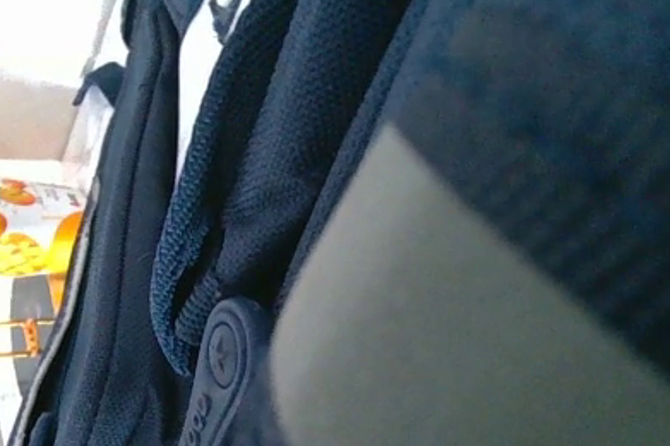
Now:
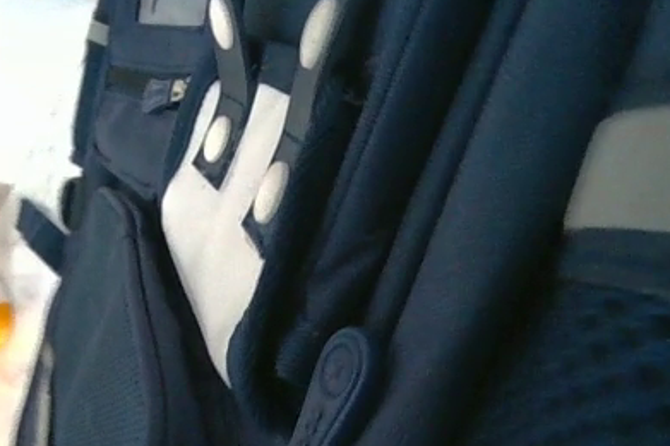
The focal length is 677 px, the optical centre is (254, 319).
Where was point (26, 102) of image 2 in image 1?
out of view
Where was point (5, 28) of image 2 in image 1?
out of view
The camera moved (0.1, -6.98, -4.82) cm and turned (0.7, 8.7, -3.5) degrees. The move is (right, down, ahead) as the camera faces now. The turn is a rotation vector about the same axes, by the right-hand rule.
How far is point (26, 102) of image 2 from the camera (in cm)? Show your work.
In image 1: out of view, so can't triangulate
Depth: about 46.6 cm
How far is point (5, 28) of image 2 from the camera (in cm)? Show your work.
In image 1: out of view, so can't triangulate
Depth: about 40.8 cm
